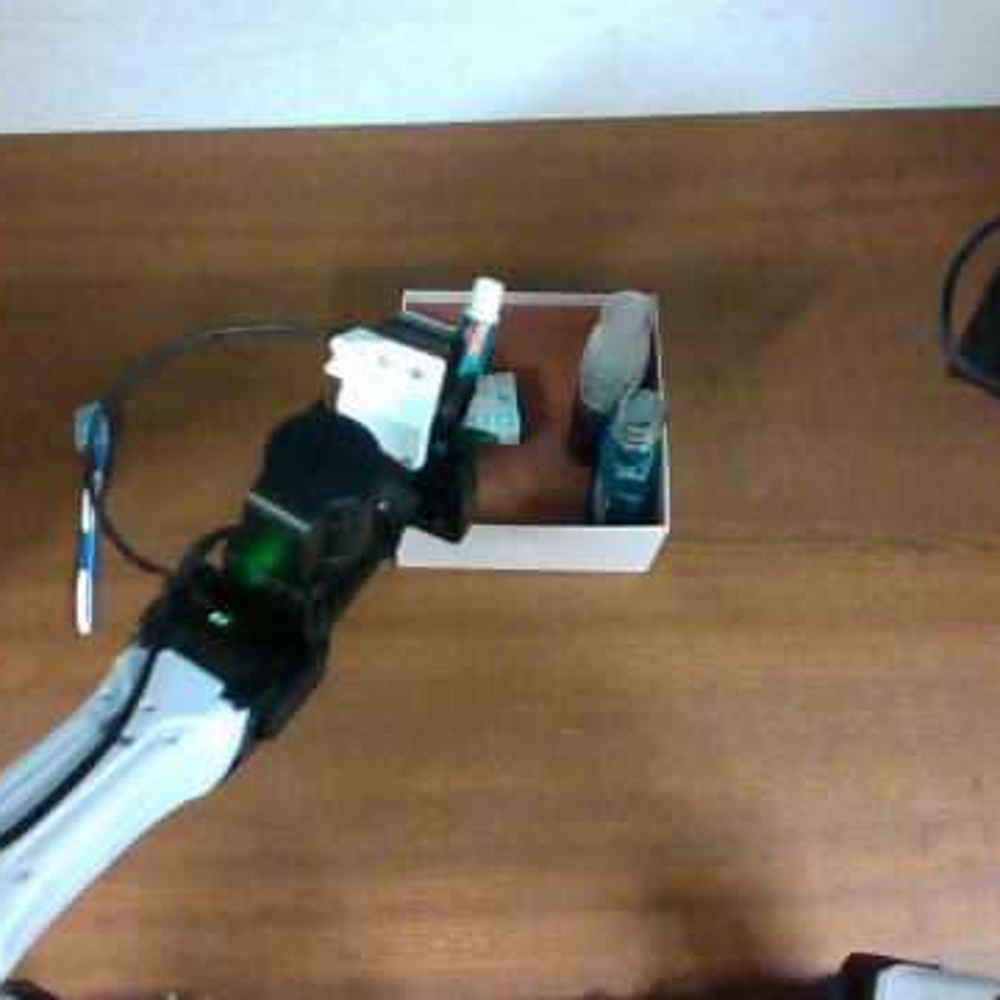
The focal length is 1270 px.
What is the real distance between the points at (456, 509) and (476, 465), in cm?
3.2
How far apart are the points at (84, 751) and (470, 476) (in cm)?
25.8
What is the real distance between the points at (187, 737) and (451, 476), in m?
0.21
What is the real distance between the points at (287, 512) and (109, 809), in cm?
14.7
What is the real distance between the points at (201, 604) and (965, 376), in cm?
43.6
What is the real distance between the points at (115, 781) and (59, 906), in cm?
5.1
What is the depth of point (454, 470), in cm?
67.6
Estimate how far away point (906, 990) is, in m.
0.65
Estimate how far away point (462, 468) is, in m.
0.67
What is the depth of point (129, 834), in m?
0.53
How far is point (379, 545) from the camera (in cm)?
66.2
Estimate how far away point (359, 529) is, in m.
0.60
